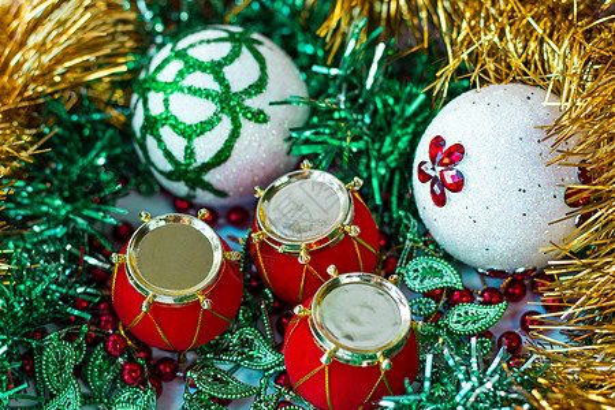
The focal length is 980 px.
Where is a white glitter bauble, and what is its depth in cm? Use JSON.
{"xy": [494, 179], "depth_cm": 40.6}
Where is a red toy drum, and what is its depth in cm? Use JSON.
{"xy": [310, 233], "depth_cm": 41.4}
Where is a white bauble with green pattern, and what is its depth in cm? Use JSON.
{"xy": [217, 114], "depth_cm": 44.9}
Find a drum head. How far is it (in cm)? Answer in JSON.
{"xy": [174, 256], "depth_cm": 41.0}
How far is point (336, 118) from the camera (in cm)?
46.6
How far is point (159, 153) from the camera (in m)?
0.460
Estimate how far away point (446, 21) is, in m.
0.464
